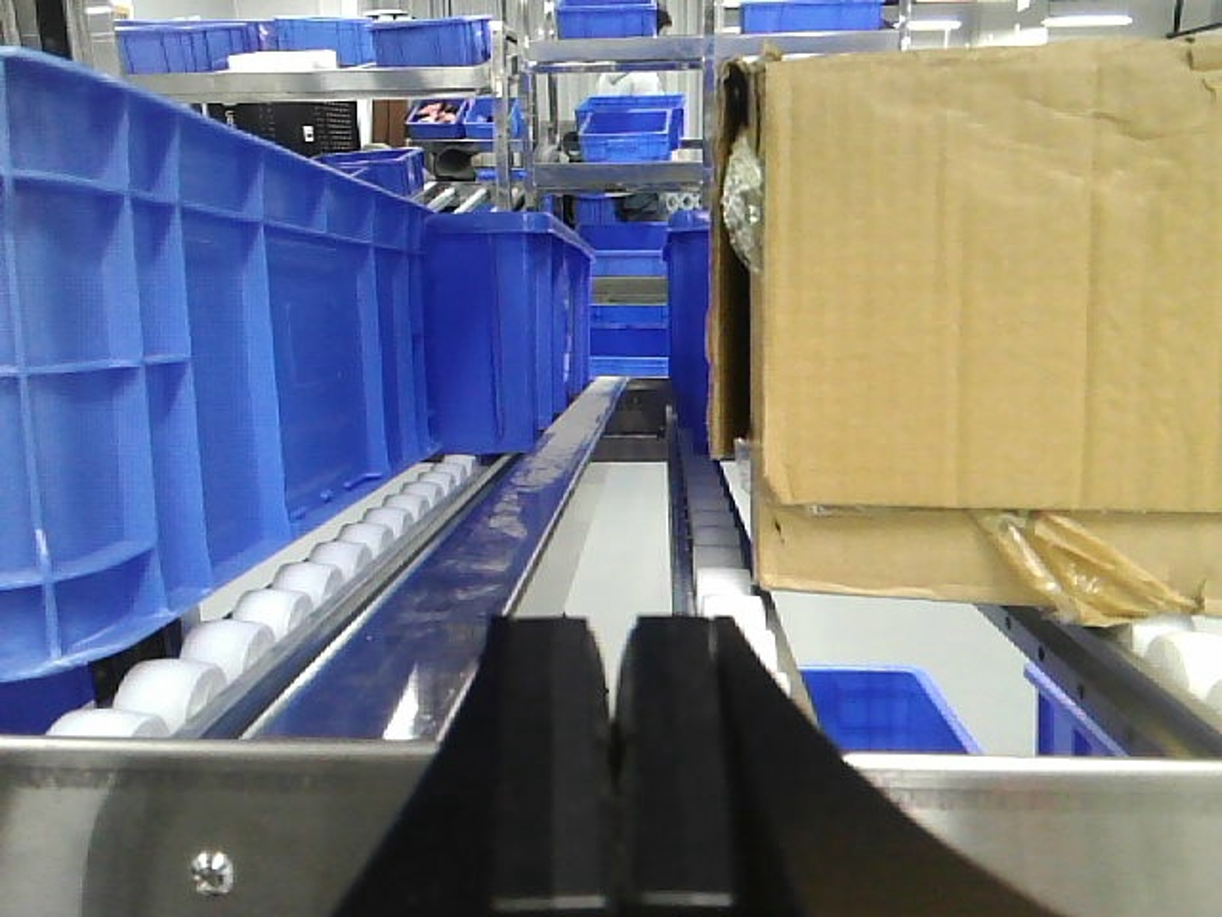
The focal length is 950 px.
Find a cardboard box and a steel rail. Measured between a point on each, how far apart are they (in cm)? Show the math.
Cardboard box: pixel (974, 285), depth ≈ 33.3 cm
Steel rail: pixel (231, 812), depth ≈ 20.7 cm
Offset across the image ≈ 24.6 cm
Depth offset = 33.3 − 20.7 = 12.6 cm
Straight-line distance = √(offset across the image² + depth offset²) = √(24.6² + 12.6²) = 27.6 cm
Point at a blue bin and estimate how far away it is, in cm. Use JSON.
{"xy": [191, 325], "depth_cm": 32.2}
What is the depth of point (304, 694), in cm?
27.9
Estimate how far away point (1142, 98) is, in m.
0.319
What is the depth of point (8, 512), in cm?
25.3
